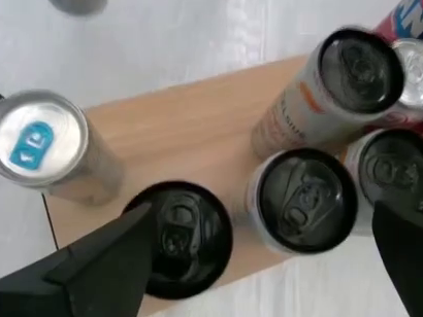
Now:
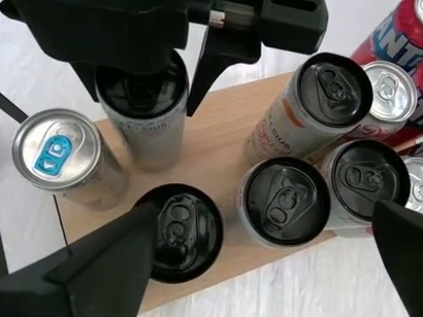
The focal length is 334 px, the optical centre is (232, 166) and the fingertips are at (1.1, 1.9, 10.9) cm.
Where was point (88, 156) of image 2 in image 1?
[73, 147]
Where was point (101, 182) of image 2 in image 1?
[91, 177]
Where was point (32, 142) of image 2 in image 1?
[7, 130]
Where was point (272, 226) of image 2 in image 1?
[290, 230]
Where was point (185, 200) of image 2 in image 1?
[187, 199]
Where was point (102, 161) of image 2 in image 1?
[91, 152]
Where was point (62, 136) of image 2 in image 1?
[42, 123]
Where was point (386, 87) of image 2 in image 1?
[415, 69]
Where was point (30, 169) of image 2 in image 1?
[5, 162]
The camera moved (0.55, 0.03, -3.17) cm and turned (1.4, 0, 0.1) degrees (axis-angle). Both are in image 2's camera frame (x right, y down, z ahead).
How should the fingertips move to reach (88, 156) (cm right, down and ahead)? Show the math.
Match in image 1: (73, 147)
Lens distortion: small
Corrected for the turn = (73, 147) rotated by (-1.4, 0, -0.1) degrees = (73, 155)
Disparity in x = 73 - 88 = -15 px
Pixels from centre = 73 - 232 = -159 px
Depth = (focal length × move right - pixels from centre × move ahead) / disparity = (334 × 0.55 - (-159) × (-3.17)) / (-15) = (183.7 - 504.03) / (-15) = -320.33 / (-15) = 21.4 cm
Right of the camera = (x - centre x) × depth / focal length = (88 - 232) × 21.4 / 334 = -9.2 cm
Down from the camera = (y - centre y) × depth / focal length = (156 - 166) × 21.4 / 334 = -0.6 cm
From the fingertips = (right, down, depth) - fingertips = (-9.2, -0.6, 21.4) - (1.1, 1.9, 10.9) = (-10.3, -2.5, 10.5) cm
If I closed now, would that point be between the fingertips? no
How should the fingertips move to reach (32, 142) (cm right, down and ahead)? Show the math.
Match in image 1: (7, 130)
Lens distortion: small
Corrected for the turn = (7, 130) rotated by (-1.4, 0, -0.1) degrees = (7, 139)
Disparity in x = 7 - 32 = -25 px
Pixels from centre = 7 - 232 = -225 px
Depth = (focal length × move right - pixels from centre × move ahead) / disparity = (334 × 0.55 - (-225) × (-3.17)) / (-25) = (183.7 - 713.25) / (-25) = -529.55 / (-25) = 21.2 cm
Right of the camera = (x - centre x) × depth / focal length = (32 - 232) × 21.2 / 334 = -12.7 cm
Down from the camera = (y - centre y) × depth / focal length = (142 - 166) × 21.2 / 334 = -1.5 cm
From the fingertips = (right, down, depth) - fingertips = (-12.7, -1.5, 21.2) - (1.1, 1.9, 10.9) = (-13.8, -3.4, 10.3) cm
If I closed now, would that point be between the fingertips? no
